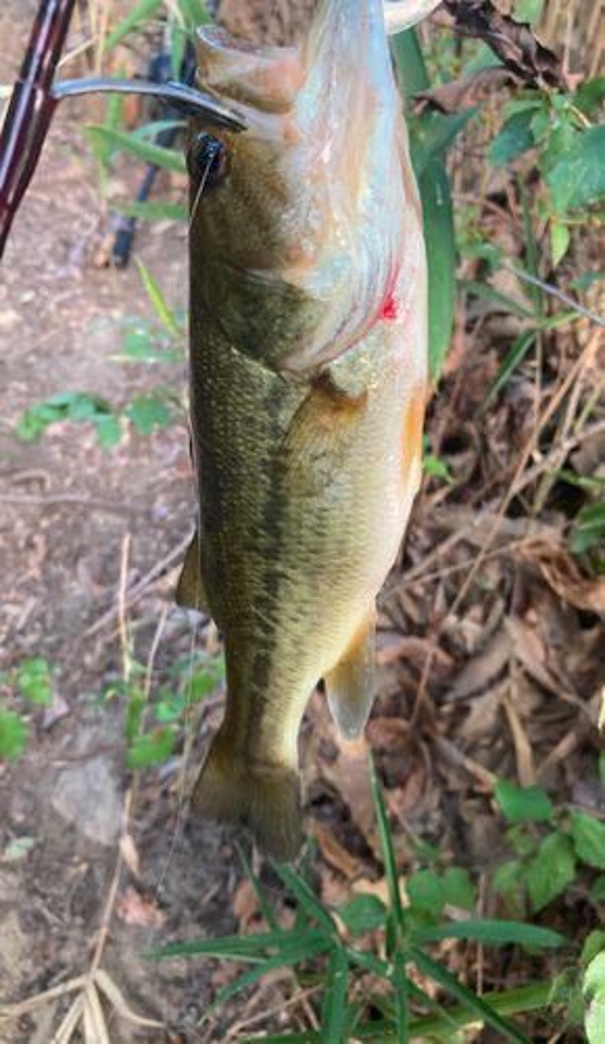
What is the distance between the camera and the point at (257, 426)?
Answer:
30cm.
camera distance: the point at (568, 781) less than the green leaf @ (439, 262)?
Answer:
No.
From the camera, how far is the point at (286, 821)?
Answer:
40cm.
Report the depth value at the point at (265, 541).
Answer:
32cm.
